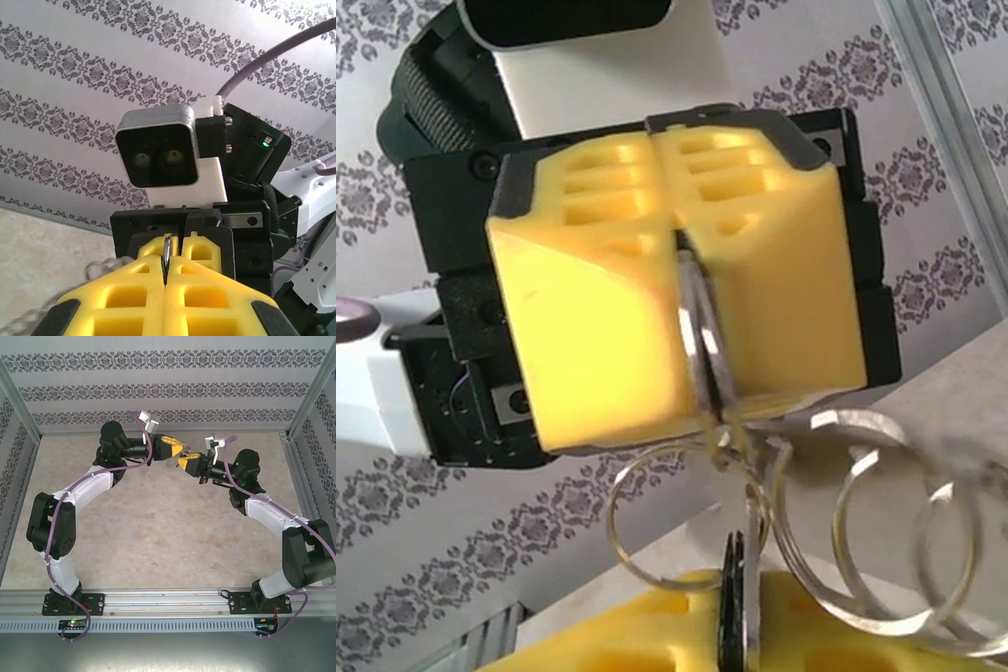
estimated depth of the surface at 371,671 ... 79.4 cm
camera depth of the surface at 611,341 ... 7.6 cm
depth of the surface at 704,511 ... 75.2 cm
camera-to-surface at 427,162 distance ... 14.3 cm
